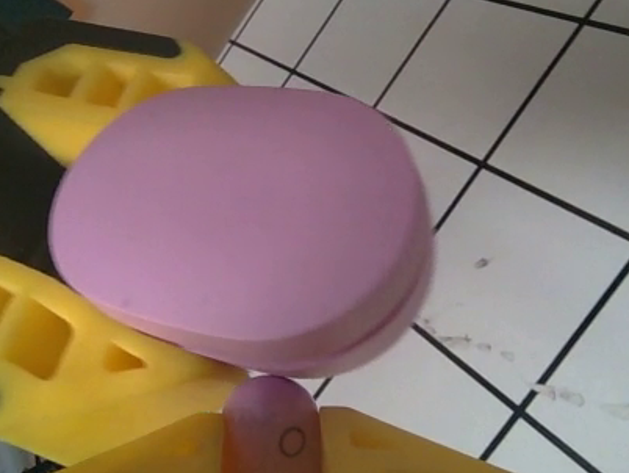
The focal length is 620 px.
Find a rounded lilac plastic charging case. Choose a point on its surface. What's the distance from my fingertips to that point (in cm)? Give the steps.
Where the fingertips would meet: at (273, 444), depth ≈ 9.3 cm
Rounded lilac plastic charging case: at (244, 224), depth ≈ 8.0 cm
Forward = object depth - fingertip depth = 8.0 - 9.3 = -1.3 cm
Right of the fingertips ≈ -0.4 cm
Down from the fingertips ≈ -3.3 cm
Distance = sqrt(forward^2 + right^2 + down^2) = sqrt((-1.3)^2 + (-0.4)^2 + (-3.3)^2) = 3.6 cm
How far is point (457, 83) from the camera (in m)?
0.398
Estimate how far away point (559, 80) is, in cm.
35.2
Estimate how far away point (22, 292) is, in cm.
10.1
